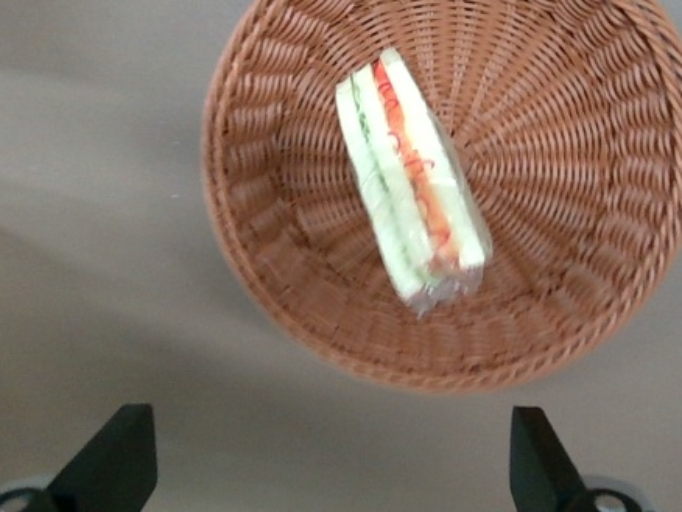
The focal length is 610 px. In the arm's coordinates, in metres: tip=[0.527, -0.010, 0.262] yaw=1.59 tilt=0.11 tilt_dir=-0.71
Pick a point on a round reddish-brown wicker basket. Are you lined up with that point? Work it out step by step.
Round reddish-brown wicker basket: at (589, 73)
Where the gripper would land: (378, 250)
Error right in the picture ~ 0.125 m
Error up in the picture ~ 0.086 m
Picture right, in the arm's axes = (cos(yaw), sin(yaw)) = (cos(1.59), sin(1.59)) = (-0.019, 1.000)
Picture up, in the arm's axes = (-sin(yaw), cos(yaw)) = (-1.000, -0.019)
Move = error right * picture right + error up * picture up = 0.125 * (-0.019, 1.000) + 0.086 * (-1.000, -0.019) = (-0.088, 0.123) m
Goal = tip + move = (0.527, -0.010) + (-0.088, 0.123) = (0.439, 0.113) m
Length of the move = sqrt((-0.088)**2 + 0.123**2) = 0.151 m
Lined up (within 0.02 m)? 0.151 >= 0.02, so no
